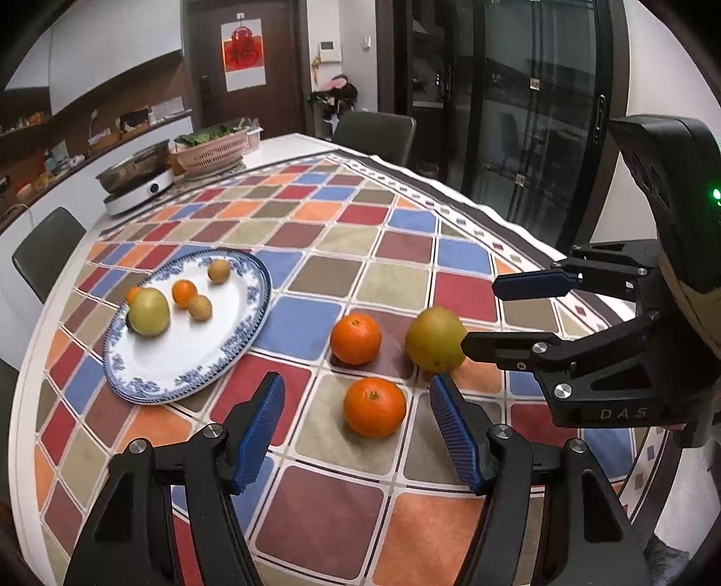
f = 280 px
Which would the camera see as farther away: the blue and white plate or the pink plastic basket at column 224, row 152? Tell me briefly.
Farther: the pink plastic basket
